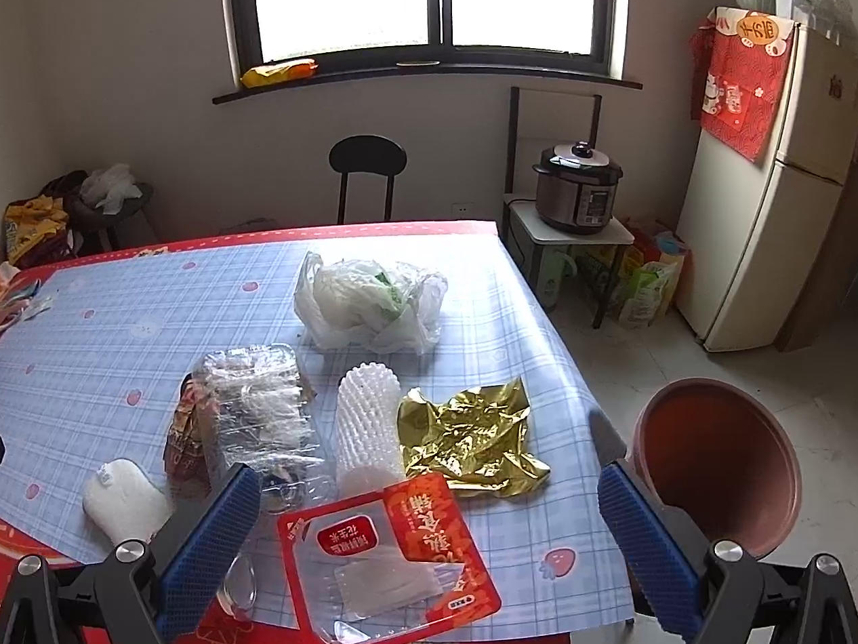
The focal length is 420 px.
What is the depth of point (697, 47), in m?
1.034
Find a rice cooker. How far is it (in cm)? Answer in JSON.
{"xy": [576, 176], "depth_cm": 114.9}
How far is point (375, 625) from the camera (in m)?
0.276
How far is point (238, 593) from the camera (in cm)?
28.4
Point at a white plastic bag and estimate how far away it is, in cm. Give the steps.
Pixel: (369, 305)
Edges: (294, 297), (439, 314)
Span in pixels = √((439 - 294)² + (314 - 297)²) = 146 px
Physical span ≈ 17.5 cm
Depth = focal length × physical span / span in pixels = 420 × 17.5 / 146 = 50.3 cm
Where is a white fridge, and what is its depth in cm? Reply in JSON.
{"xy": [753, 222], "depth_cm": 108.2}
